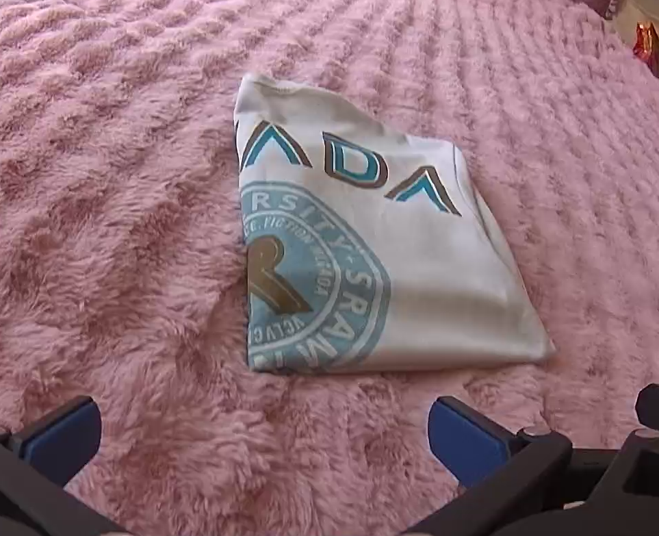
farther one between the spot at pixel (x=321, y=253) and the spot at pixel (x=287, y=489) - the spot at pixel (x=321, y=253)
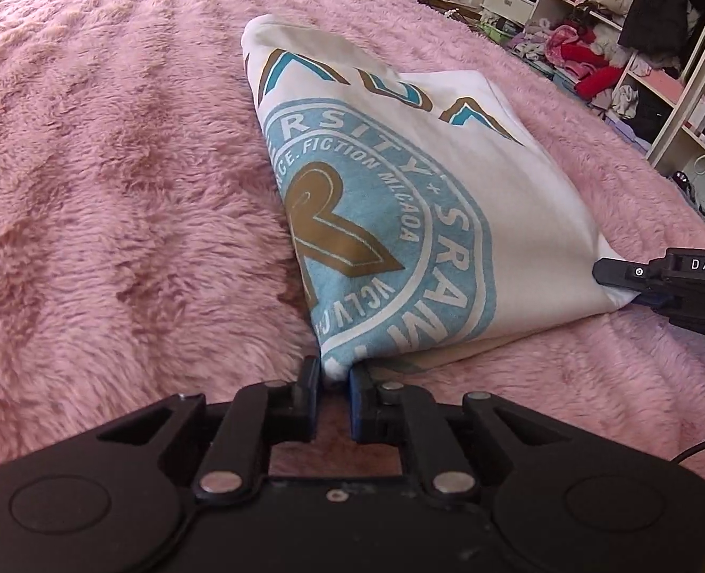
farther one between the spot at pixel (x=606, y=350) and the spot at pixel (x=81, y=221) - the spot at pixel (x=606, y=350)
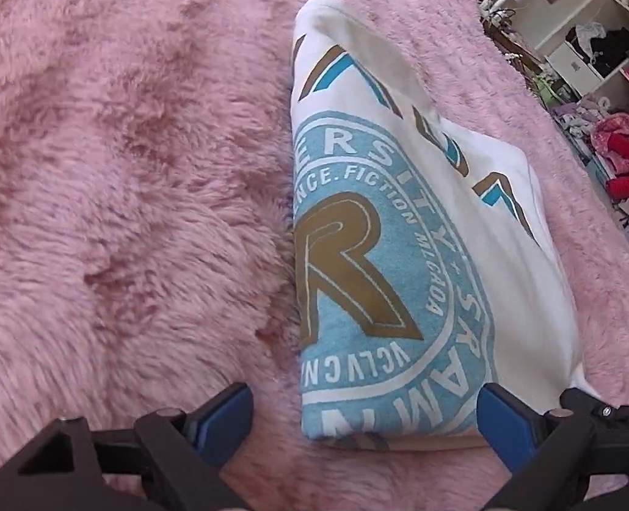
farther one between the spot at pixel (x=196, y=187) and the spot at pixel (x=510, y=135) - the spot at pixel (x=510, y=135)
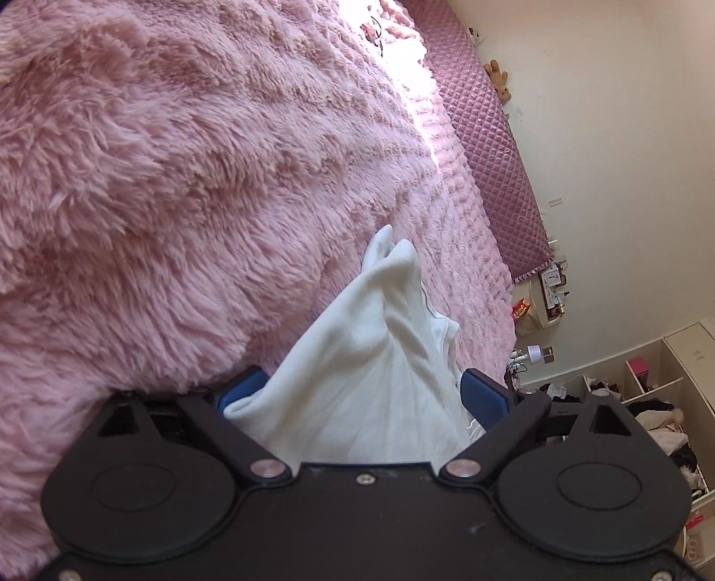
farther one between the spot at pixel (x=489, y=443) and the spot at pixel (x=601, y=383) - the spot at pixel (x=601, y=383)
